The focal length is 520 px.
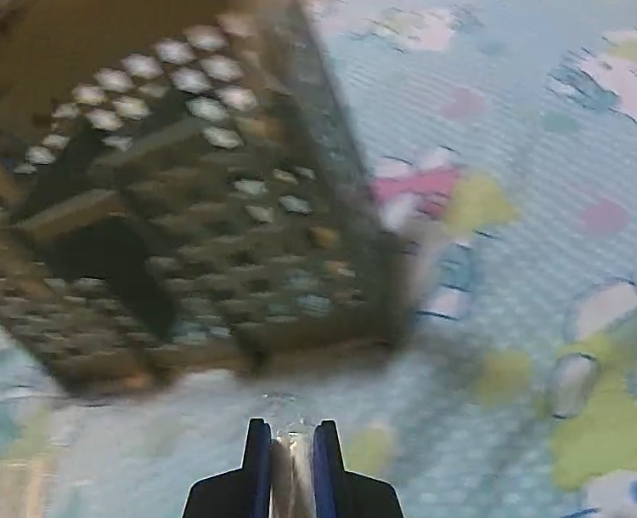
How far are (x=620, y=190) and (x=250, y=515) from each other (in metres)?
0.203

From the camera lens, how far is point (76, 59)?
19.2cm

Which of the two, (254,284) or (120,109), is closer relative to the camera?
(254,284)

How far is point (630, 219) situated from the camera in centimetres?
18.9

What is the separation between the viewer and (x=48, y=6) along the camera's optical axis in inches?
6.87

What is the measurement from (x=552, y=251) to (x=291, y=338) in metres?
0.109

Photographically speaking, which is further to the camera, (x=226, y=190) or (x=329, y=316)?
(x=329, y=316)

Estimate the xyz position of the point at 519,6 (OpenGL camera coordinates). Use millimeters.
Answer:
(163, 207, -367)

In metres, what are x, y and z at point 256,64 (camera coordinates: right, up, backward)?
(-0.015, 0.049, -0.123)

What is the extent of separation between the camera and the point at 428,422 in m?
0.162

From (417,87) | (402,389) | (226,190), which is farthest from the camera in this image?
(417,87)

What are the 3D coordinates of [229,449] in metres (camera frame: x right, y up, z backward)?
(-0.033, -0.071, -0.184)

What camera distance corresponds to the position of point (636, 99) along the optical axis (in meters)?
0.240

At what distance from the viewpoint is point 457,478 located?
0.147 m

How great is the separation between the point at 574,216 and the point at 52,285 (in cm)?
21.4

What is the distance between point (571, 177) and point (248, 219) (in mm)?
151

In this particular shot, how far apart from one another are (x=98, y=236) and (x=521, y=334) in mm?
149

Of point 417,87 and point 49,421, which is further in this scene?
point 417,87

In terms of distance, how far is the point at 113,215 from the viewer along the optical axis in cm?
15.8

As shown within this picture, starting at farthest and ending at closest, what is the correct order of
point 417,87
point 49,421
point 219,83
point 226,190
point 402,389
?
point 417,87 > point 49,421 > point 219,83 > point 402,389 > point 226,190

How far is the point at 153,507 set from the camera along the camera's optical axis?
176 millimetres

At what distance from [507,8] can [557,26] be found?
5.9 centimetres

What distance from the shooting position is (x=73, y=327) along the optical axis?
207 mm
